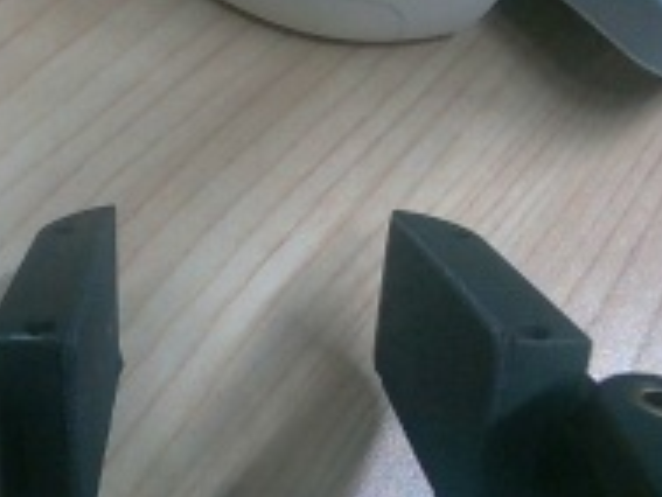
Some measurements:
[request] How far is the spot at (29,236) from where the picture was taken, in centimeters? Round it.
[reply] 11 cm.
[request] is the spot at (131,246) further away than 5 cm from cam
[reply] Yes.
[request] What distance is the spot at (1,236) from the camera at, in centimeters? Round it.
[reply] 11 cm.
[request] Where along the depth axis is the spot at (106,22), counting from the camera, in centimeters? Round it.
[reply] 13 cm.
